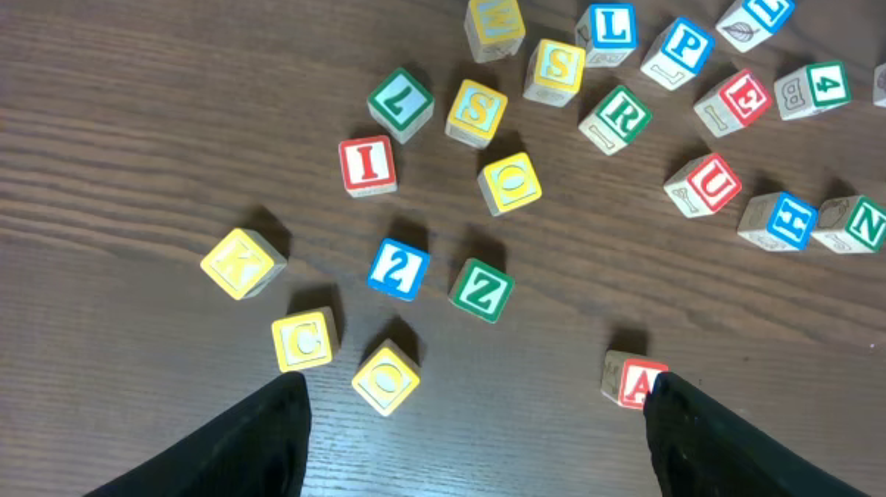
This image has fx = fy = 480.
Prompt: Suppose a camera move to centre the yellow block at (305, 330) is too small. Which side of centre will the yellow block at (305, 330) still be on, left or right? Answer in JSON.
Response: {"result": "left"}

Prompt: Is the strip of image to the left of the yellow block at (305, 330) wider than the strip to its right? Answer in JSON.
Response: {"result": "no"}

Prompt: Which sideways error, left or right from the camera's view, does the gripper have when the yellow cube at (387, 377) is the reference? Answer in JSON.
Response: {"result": "right"}

